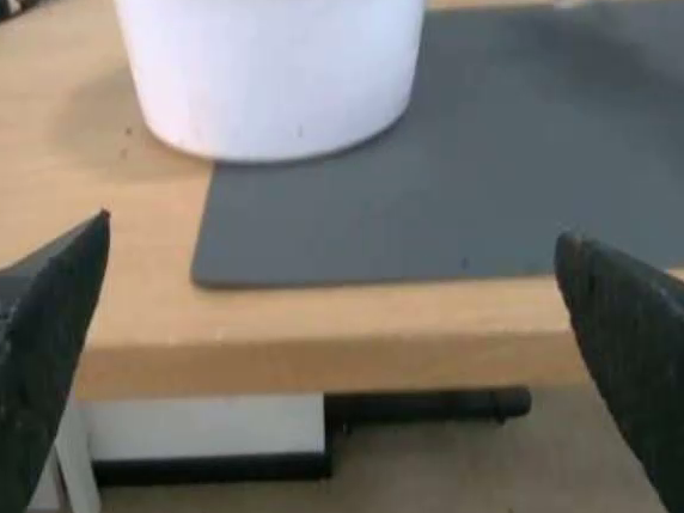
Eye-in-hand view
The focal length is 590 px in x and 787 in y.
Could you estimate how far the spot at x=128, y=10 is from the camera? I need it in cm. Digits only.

32.7

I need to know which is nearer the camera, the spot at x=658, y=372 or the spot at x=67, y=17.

spot at x=658, y=372

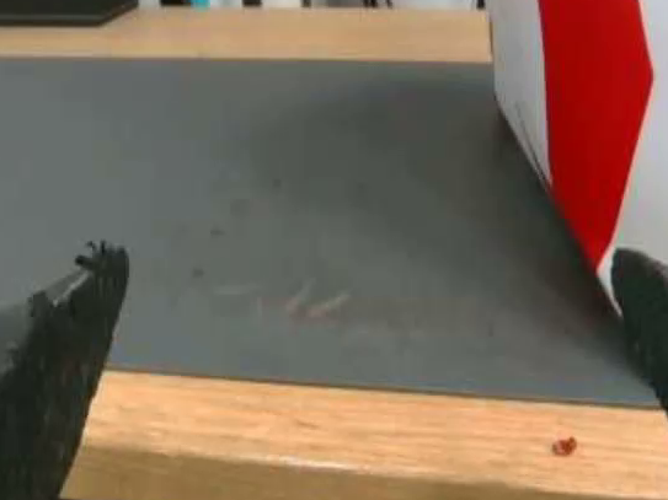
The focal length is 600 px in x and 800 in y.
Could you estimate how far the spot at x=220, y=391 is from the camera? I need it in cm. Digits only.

24.6

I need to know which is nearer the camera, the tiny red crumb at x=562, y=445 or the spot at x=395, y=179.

tiny red crumb at x=562, y=445

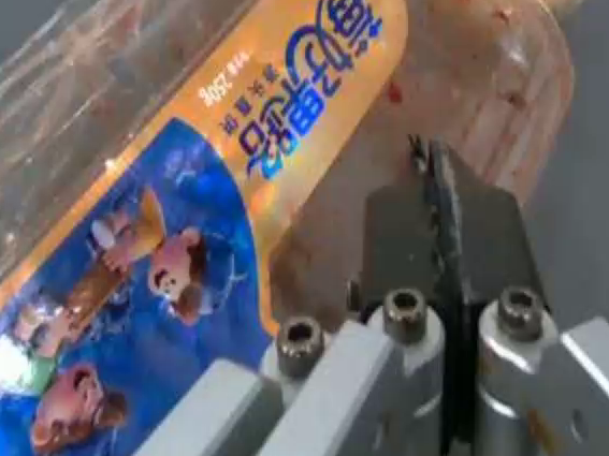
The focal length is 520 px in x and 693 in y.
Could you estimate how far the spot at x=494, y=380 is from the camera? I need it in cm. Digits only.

8.6

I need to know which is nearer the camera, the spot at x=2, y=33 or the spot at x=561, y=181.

spot at x=561, y=181

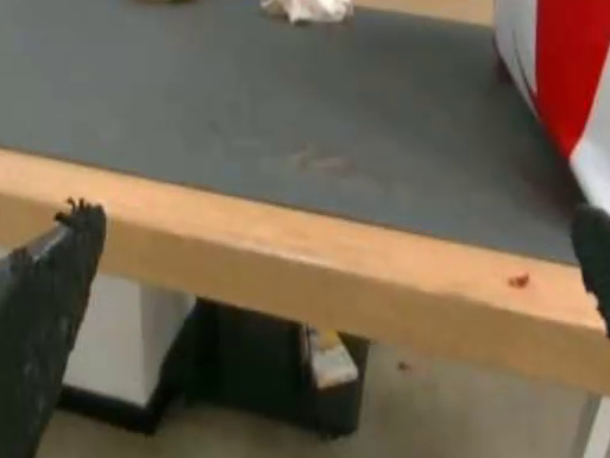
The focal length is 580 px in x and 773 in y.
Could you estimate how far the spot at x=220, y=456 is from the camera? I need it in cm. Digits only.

120.5

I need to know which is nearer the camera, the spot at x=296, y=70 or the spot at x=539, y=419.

spot at x=296, y=70

